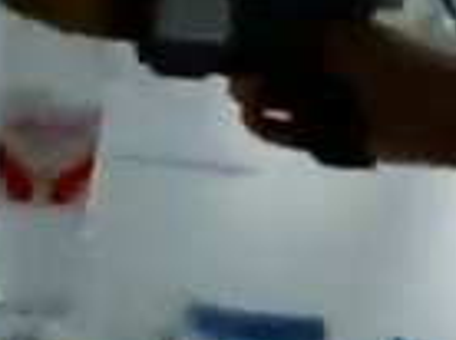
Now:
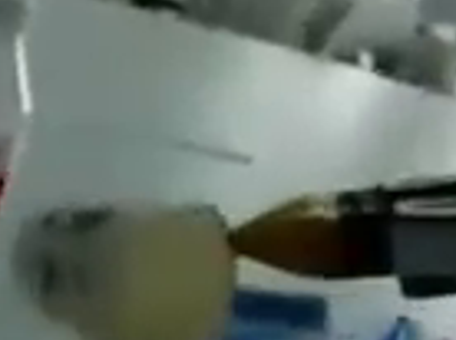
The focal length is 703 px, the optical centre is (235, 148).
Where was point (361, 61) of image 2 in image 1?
hidden
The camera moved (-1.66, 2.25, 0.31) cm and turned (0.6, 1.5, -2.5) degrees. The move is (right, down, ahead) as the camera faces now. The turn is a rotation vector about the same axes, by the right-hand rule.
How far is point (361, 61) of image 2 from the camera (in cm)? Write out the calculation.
In image 1: hidden, so can't triangulate
Depth by eye ≈ 231.6 cm
